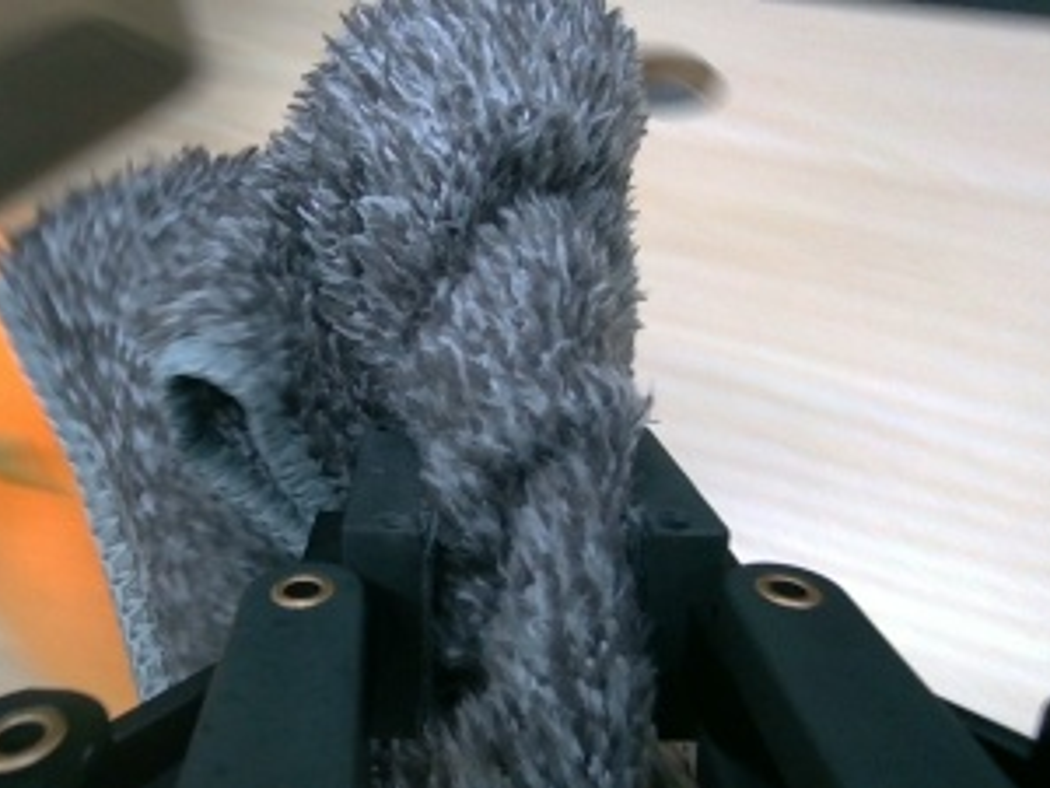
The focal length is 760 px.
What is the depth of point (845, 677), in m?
0.058
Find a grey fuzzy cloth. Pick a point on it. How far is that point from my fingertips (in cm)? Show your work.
Where the fingertips would meet: pixel (496, 464), depth: about 11.2 cm
Grey fuzzy cloth: pixel (316, 288), depth: about 8.8 cm
Ahead = object depth - fingertip depth = 8.8 - 11.2 = -2.4 cm
Right of the fingertips: about -2.3 cm
Down from the fingertips: about -2.2 cm
Distance = sqrt(ahead^2 + right^2 + down^2) = sqrt((-2.4)^2 + (-2.3)^2 + (-2.2)^2) = 4.0 cm
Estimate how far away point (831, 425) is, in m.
0.225
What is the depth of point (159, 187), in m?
0.098
